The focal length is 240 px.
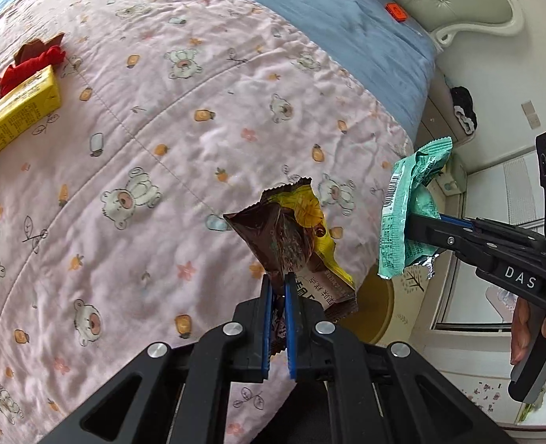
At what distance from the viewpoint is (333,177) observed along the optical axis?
0.963ft

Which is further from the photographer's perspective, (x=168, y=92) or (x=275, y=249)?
(x=168, y=92)

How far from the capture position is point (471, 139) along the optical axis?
3.116 feet

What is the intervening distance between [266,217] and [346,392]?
8.1cm

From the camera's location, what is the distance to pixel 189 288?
0.206 meters

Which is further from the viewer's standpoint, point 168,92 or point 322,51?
point 322,51

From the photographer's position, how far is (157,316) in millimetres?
189

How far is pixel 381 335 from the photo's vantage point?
2.005ft

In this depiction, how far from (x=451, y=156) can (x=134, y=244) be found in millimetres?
1897

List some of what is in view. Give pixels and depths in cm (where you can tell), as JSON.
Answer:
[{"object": "green wrapper", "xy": [393, 227], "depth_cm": 15.2}, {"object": "yellow carton", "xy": [16, 115]}, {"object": "blue blanket", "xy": [316, 16], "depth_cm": 40.6}, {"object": "red wrapper", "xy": [27, 68]}]

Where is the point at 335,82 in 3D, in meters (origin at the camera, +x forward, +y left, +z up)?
(0.338, -0.101, 0.227)

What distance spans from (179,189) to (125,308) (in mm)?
123

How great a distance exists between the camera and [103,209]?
0.184 metres

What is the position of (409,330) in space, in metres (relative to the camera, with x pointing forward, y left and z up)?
(1.035, -0.714, -0.569)

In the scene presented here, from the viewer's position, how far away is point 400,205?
0.150 m

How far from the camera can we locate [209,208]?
0.228m

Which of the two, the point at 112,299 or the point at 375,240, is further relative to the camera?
the point at 375,240

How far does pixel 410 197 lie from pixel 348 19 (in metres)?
0.636
